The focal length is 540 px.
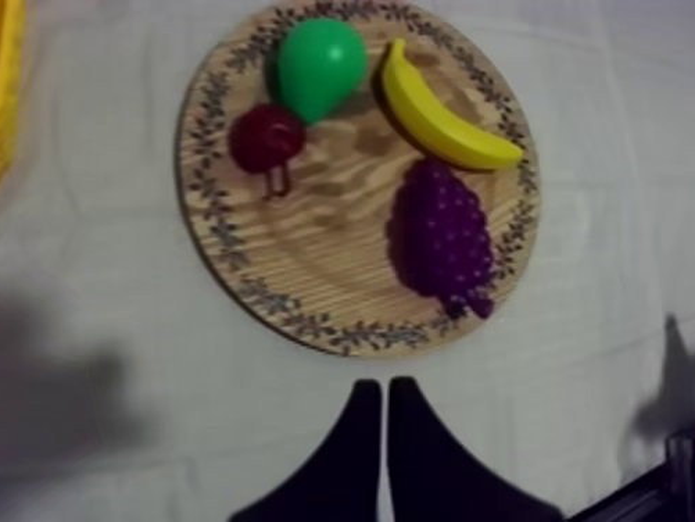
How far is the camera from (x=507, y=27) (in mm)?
546

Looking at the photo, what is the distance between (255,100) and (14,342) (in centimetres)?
26.9

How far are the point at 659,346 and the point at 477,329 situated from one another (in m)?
0.253

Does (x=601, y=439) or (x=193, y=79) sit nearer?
(x=193, y=79)

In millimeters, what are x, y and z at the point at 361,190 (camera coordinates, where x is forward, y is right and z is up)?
(447, 11, 58)

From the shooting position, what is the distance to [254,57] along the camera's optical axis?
1.405 ft

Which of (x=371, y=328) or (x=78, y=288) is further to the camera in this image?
(x=371, y=328)

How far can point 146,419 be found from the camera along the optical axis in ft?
1.180

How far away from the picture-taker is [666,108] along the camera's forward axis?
61.9 centimetres

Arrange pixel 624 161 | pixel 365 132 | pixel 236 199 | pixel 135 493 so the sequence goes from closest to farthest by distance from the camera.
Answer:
pixel 135 493 → pixel 236 199 → pixel 365 132 → pixel 624 161

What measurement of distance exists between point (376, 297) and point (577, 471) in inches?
10.71

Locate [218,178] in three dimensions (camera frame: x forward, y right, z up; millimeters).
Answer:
(406, -100, 64)

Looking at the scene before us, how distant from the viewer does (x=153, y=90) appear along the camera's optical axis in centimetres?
40.5

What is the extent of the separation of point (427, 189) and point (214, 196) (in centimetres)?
16.9

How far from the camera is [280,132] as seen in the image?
0.388 metres

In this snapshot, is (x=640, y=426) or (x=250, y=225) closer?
(x=250, y=225)

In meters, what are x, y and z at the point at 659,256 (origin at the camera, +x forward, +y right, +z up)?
(0.554, 0.366, 0.006)

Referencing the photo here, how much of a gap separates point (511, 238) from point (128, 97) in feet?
1.168

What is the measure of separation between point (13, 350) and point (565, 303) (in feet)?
1.594

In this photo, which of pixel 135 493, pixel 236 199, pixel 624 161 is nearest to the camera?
pixel 135 493

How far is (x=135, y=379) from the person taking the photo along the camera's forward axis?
1.191ft

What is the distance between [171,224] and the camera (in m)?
0.394

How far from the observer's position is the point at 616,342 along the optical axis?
19.98 inches
